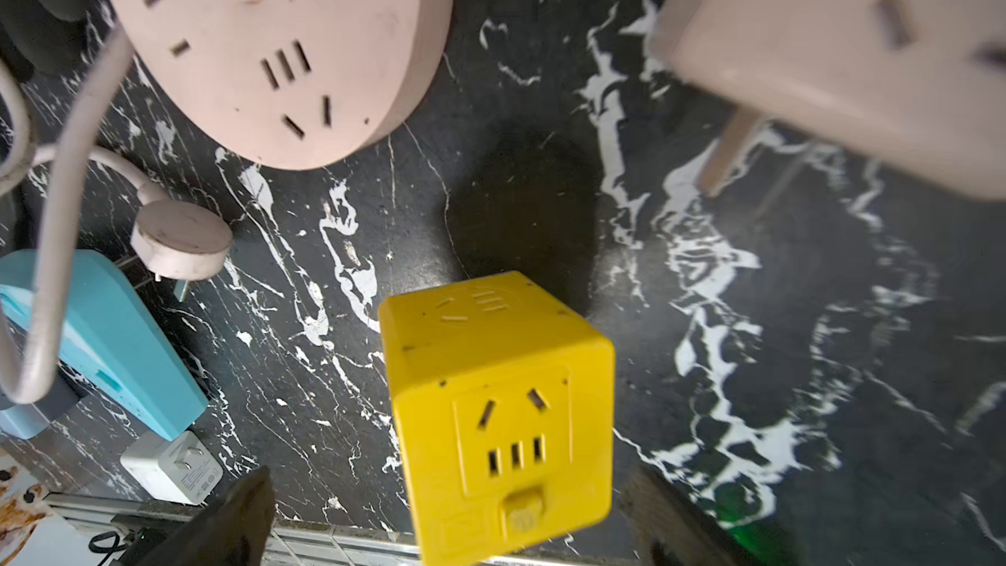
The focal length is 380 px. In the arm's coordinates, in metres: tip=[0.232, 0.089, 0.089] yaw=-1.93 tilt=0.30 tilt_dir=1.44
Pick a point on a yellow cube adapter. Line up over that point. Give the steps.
Yellow cube adapter: at (499, 365)
Spot straight below the gripper: (455, 491)
Offset right in the picture ≈ 0.007 m
Offset up in the picture ≈ 0.028 m
Picture right, in the arm's axes = (cos(yaw), sin(yaw)) = (cos(-1.93), sin(-1.93)) = (-0.352, -0.936)
Picture up, in the arm's axes = (-sin(yaw), cos(yaw)) = (0.936, -0.352)
Move = offset right · picture right + offset up · picture up = 0.007 · (-0.352, -0.936) + 0.028 · (0.936, -0.352) = (0.024, -0.016) m
Goal = tip + move = (0.232, 0.089) + (0.024, -0.016) = (0.256, 0.073) m
Distance to move = √(0.024² + (-0.016)²) = 0.029 m
Lined up to begin with (within 0.02 m)? 0.029 ≥ 0.02, so no
